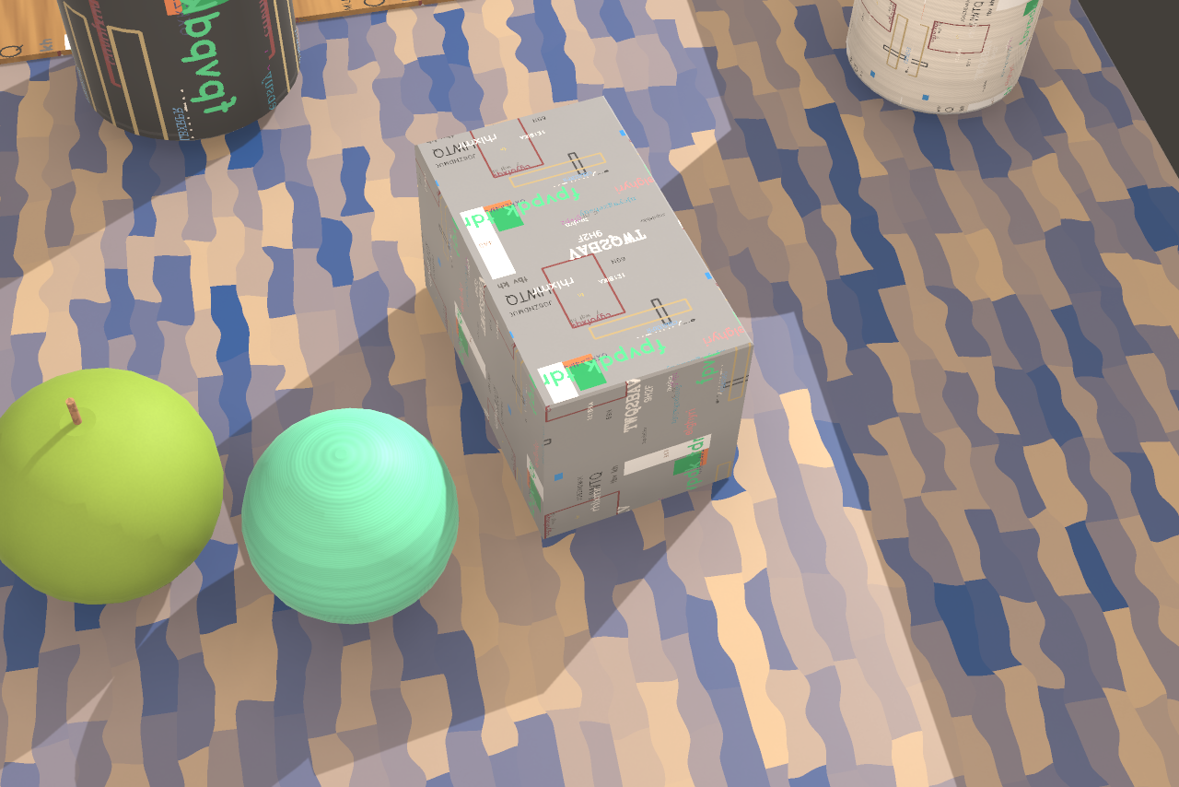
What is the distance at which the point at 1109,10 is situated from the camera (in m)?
0.912

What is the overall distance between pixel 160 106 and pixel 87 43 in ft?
0.114

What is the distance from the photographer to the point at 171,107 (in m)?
0.620

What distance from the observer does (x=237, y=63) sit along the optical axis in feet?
2.017

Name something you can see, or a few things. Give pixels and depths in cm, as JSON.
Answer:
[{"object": "ball", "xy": [350, 516], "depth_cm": 46.9}]

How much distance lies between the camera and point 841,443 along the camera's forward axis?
0.565 metres

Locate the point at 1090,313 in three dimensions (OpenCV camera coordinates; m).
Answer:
(0.187, -0.030, 0.604)

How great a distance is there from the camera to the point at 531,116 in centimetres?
55.4

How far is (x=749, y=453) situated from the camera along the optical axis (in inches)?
22.09

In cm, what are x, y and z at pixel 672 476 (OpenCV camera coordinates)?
(2.8, 2.8, 53.9)

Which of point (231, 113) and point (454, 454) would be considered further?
point (231, 113)

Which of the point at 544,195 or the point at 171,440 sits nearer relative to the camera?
the point at 171,440

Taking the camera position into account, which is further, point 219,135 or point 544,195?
point 219,135

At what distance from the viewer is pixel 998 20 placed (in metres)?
0.625

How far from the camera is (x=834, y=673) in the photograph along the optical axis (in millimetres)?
511

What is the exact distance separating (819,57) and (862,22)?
0.111 feet

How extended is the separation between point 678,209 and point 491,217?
0.126 m

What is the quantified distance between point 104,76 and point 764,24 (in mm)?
276
